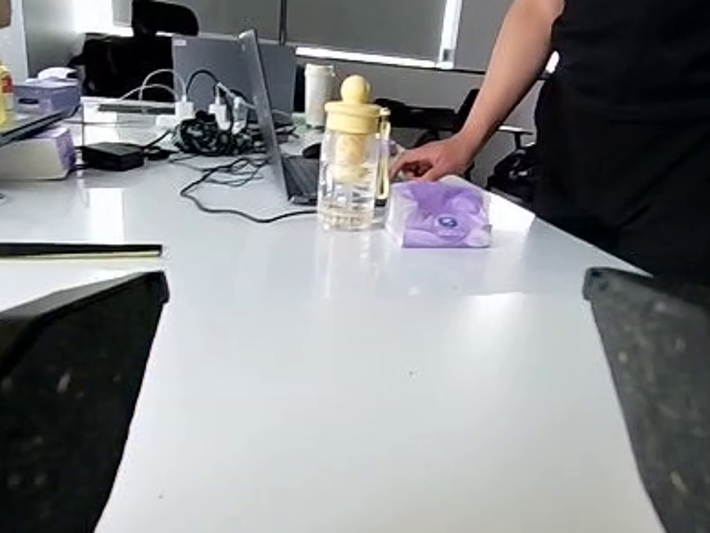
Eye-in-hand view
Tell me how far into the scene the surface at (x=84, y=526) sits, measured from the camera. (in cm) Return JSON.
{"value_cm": 7.9}
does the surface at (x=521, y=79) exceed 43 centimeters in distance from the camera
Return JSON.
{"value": true}
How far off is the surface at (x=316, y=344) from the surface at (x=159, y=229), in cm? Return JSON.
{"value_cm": 32.1}
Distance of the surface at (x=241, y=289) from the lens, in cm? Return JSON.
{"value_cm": 51.5}
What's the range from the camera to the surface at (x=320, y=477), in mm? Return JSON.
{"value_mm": 294}
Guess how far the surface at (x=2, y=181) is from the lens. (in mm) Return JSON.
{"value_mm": 804}
